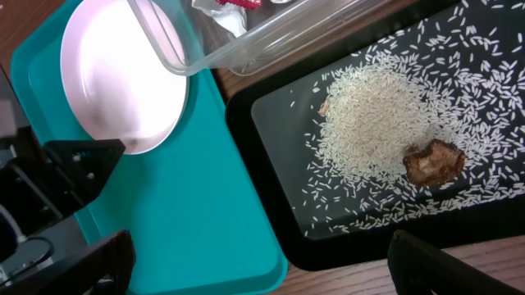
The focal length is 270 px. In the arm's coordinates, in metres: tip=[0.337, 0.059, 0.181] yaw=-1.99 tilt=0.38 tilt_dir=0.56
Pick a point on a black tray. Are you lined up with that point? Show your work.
Black tray: at (478, 224)
Where the gripper would land: (318, 142)
Gap right in the picture ≈ 0.144 m
Gap up in the picture ≈ -0.064 m
Picture right, in the arm's axes = (cos(yaw), sin(yaw)) = (cos(-1.99), sin(-1.99)) = (-0.407, -0.913)
Picture up, in the arm's axes = (-sin(yaw), cos(yaw)) = (0.913, -0.407)
Move = gap right × picture right + gap up × picture up = 0.144 × (-0.407, -0.913) + (-0.064) × (0.913, -0.407) = (-0.117, -0.105) m
New position = tip + move = (0.337, 0.059) + (-0.117, -0.105) = (0.220, -0.046) m
Length of the move = √((-0.117)² + (-0.105)²) = 0.157 m
Lined up (within 0.02 m)? 0.157 ≥ 0.02, so no
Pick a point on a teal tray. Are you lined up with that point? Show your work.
Teal tray: at (177, 197)
Where the gripper would land: (318, 142)
Gap right in the picture ≈ -0.175 m
Gap up in the picture ≈ -0.084 m
Picture right, in the arm's axes = (cos(yaw), sin(yaw)) = (cos(-1.99), sin(-1.99)) = (-0.407, -0.913)
Picture up, in the arm's axes = (-sin(yaw), cos(yaw)) = (0.913, -0.407)
Move = gap right × picture right + gap up × picture up = -0.175 × (-0.407, -0.913) + (-0.084) × (0.913, -0.407) = (-0.005, 0.194) m
New position = tip + move = (0.337, 0.059) + (-0.005, 0.194) = (0.332, 0.253) m
Length of the move = √((-0.005)² + 0.194²) = 0.194 m
Lined up (within 0.02 m)? 0.194 ≥ 0.02, so no
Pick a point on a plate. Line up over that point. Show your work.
Plate: at (126, 95)
Where the gripper would land: (318, 142)
Gap right in the picture ≈ -0.236 m
Gap up in the picture ≈ 0.044 m
Picture right, in the arm's axes = (cos(yaw), sin(yaw)) = (cos(-1.99), sin(-1.99)) = (-0.407, -0.913)
Picture up, in the arm's axes = (-sin(yaw), cos(yaw)) = (0.913, -0.407)
Move = gap right × picture right + gap up × picture up = -0.236 × (-0.407, -0.913) + 0.044 × (0.913, -0.407) = (0.136, 0.198) m
New position = tip + move = (0.337, 0.059) + (0.136, 0.198) = (0.473, 0.257) m
Length of the move = √(0.136² + 0.198²) = 0.240 m
Lined up before moving (within 0.02 m)? 0.240 ≥ 0.02, so no
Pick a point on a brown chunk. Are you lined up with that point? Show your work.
Brown chunk: at (435, 164)
Where the gripper would land: (318, 142)
Gap right in the picture ≈ 0.099 m
Gap up in the picture ≈ -0.008 m
Picture right, in the arm's axes = (cos(yaw), sin(yaw)) = (cos(-1.99), sin(-1.99)) = (-0.407, -0.913)
Picture up, in the arm's axes = (-sin(yaw), cos(yaw)) = (0.913, -0.407)
Move = gap right × picture right + gap up × picture up = 0.099 × (-0.407, -0.913) + (-0.008) × (0.913, -0.407) = (-0.048, -0.087) m
New position = tip + move = (0.337, 0.059) + (-0.048, -0.087) = (0.289, -0.028) m
Length of the move = √((-0.048)² + (-0.087)²) = 0.099 m
Lined up (within 0.02 m)? 0.099 ≥ 0.02, so no
